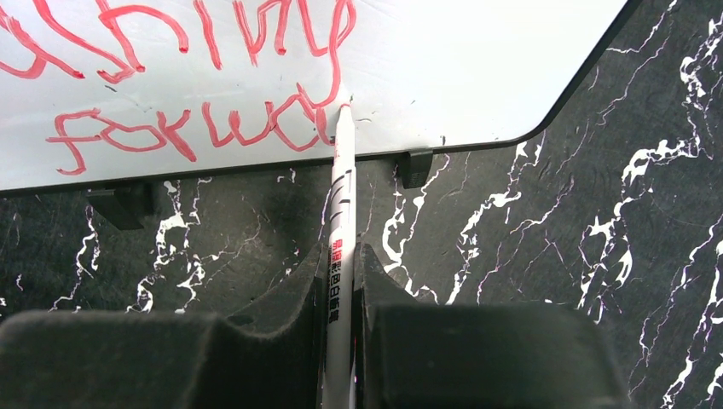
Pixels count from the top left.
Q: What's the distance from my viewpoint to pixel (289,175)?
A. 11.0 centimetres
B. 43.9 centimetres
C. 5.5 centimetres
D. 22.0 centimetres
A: D.
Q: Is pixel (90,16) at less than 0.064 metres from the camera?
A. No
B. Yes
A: A.
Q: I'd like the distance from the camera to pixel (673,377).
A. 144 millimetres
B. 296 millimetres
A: B.
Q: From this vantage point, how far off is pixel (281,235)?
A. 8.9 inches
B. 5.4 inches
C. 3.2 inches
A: A.
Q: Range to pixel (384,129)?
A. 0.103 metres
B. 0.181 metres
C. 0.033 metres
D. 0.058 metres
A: B.
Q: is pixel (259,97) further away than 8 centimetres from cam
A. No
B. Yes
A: B.
